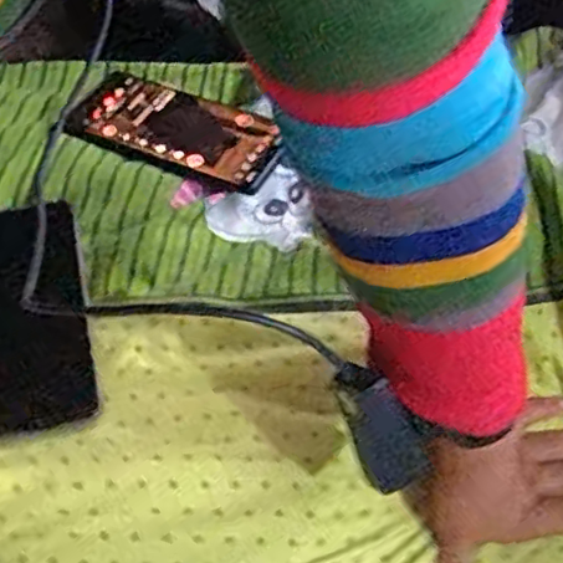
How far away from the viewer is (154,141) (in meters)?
0.550

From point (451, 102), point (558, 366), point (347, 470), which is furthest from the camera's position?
point (558, 366)

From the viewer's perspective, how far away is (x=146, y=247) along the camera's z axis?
50.6cm

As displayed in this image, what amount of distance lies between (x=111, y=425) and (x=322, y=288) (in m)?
0.157

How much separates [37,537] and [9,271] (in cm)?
17.5

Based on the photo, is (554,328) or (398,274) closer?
(398,274)

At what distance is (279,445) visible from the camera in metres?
0.454

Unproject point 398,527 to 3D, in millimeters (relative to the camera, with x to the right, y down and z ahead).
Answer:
(71, 149, 454)

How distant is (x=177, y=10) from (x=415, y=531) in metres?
0.598

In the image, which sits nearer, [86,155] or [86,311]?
[86,311]

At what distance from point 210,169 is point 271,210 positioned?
0.052m

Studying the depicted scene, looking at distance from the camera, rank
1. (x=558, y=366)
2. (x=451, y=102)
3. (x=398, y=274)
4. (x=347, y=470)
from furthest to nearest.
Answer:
(x=558, y=366), (x=347, y=470), (x=398, y=274), (x=451, y=102)

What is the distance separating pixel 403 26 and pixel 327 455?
277 millimetres

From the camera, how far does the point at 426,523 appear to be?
0.457 metres

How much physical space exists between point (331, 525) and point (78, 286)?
22.2 centimetres

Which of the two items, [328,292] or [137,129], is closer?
[328,292]

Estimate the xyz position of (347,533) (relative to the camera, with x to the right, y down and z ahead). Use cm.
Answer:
(3.9, 14.9, 44.1)

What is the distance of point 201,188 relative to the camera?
53.0 centimetres

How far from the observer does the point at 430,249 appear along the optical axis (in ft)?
1.040

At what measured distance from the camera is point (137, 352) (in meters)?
0.480

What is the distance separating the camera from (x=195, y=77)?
23.82 inches

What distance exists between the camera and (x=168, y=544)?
16.75 inches

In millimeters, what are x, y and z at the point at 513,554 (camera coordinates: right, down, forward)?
(147, 173, 475)
